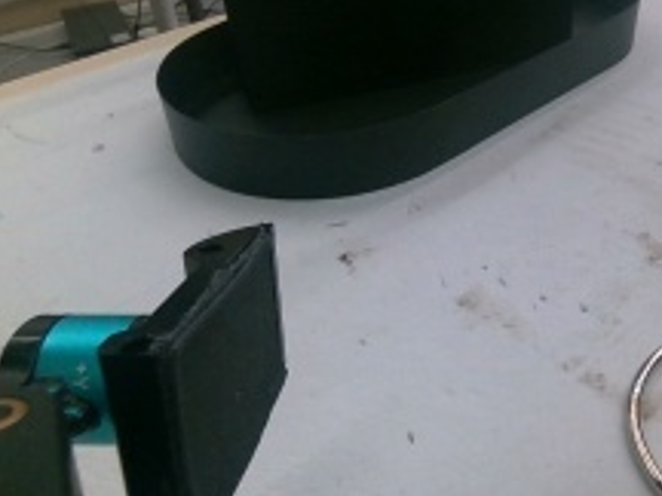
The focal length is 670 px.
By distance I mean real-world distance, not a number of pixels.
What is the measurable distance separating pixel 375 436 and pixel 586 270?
10.0cm

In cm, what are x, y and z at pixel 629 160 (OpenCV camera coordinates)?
(13.4, -3.9, 28.1)

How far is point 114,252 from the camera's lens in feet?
0.901

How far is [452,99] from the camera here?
0.921 ft

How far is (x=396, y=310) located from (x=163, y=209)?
11.8 centimetres

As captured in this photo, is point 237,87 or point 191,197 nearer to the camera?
point 191,197

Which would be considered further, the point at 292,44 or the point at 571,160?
the point at 292,44

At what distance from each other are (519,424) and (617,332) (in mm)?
51

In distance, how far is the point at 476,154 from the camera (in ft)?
0.985

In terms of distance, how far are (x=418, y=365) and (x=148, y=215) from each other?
14.2 cm

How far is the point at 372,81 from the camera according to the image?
14.08 inches

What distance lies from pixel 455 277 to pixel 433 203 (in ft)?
0.156

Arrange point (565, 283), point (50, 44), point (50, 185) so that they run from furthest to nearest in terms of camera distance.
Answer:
point (50, 44)
point (50, 185)
point (565, 283)

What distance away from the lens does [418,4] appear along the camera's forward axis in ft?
1.122

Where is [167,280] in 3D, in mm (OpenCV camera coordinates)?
(-58, 12, 257)

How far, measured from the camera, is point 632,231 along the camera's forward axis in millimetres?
243

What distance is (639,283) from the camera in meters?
0.221

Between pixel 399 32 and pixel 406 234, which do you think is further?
pixel 399 32

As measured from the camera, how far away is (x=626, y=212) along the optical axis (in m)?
0.253

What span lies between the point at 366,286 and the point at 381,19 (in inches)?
6.52

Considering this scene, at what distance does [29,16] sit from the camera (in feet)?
7.454

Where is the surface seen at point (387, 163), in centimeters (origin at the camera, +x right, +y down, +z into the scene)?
(2.5, -3.5, 27.9)

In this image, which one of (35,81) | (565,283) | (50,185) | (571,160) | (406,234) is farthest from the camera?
(35,81)
